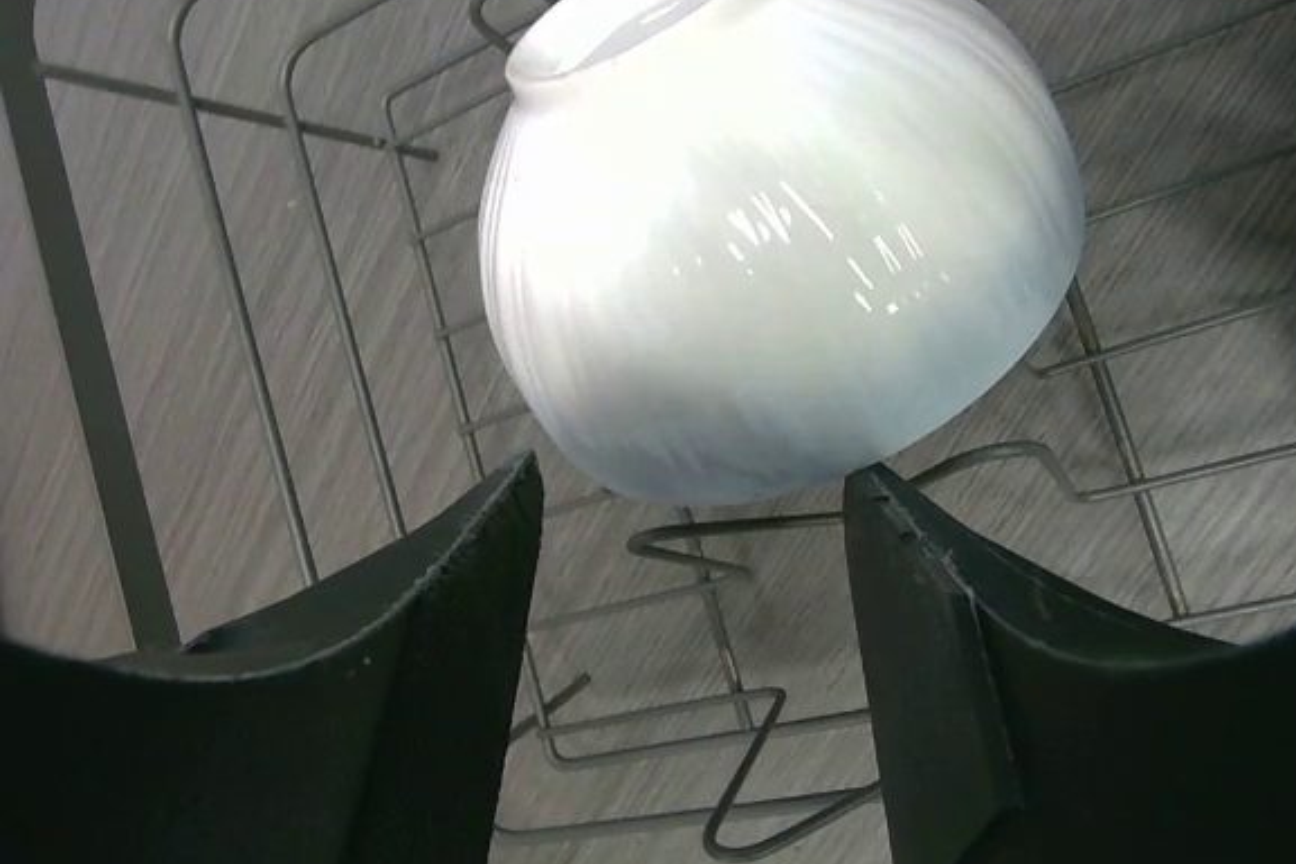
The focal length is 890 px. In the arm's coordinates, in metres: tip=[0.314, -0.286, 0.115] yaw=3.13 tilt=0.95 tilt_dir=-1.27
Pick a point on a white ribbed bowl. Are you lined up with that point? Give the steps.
White ribbed bowl: pixel (778, 227)
Where the gripper would land, going straight down: (701, 474)
Offset right in the image ≈ 0.021 m
Offset up in the image ≈ 0.037 m
Image right, in the arm's axes = (cos(yaw), sin(yaw)) = (cos(3.13), sin(3.13)) = (-1.000, 0.012)
Image up, in the arm's axes = (-sin(yaw), cos(yaw)) = (-0.012, -1.000)
Move = offset right × image right + offset up × image up = 0.021 × (-1.000, 0.012) + 0.037 × (-0.012, -1.000) = (-0.021, -0.037) m
Goal = tip + move = (0.314, -0.286) + (-0.021, -0.037) = (0.293, -0.323) m
Length of the move = √((-0.021)² + (-0.037)²) = 0.043 m
Lined up (within 0.02 m)? 0.043 ≥ 0.02, so no
